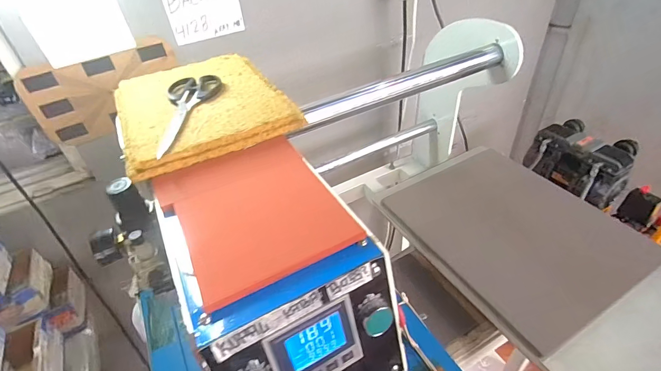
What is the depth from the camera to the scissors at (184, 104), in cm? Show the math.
Edge pixels: (223, 82), (156, 158)
Real size parallel to the image plane ≈ 12.5 cm
Apparent size = √((223 - 156)² + (158 - 82)²) = 101 px
Focal length ≈ 350 px
Depth = focal length · real size / apparent size = 350 · 12.5 / 101 = 43.3 cm
